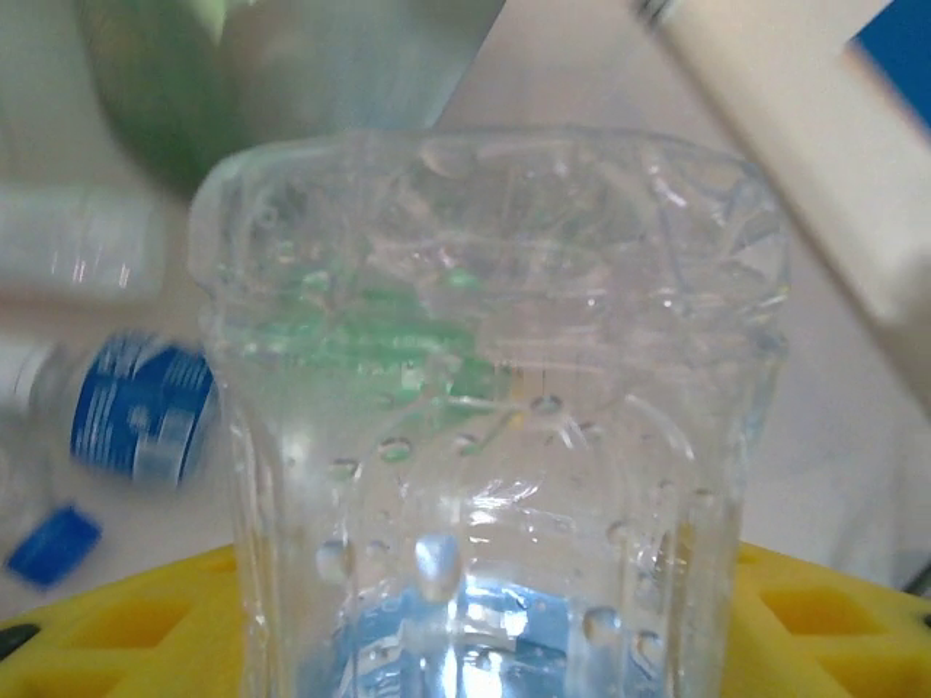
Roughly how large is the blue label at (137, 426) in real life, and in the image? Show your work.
Real span: about 5.9 cm
Edges: (121, 473), (167, 341)
Apparent span = sqrt((167 - 121)^2 + (473 - 341)^2) = 140 px
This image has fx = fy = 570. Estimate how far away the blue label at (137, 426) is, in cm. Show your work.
Depth = focal length * real span / apparent span = 570 * 5.9 / 140 = 24.0 cm
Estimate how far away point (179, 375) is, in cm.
24.5
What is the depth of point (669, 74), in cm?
70.0
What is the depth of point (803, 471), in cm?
46.9
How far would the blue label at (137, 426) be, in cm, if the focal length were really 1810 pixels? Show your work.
Depth = focal length * real span / apparent span = 1810 * 5.9 / 140 = 76.3 cm
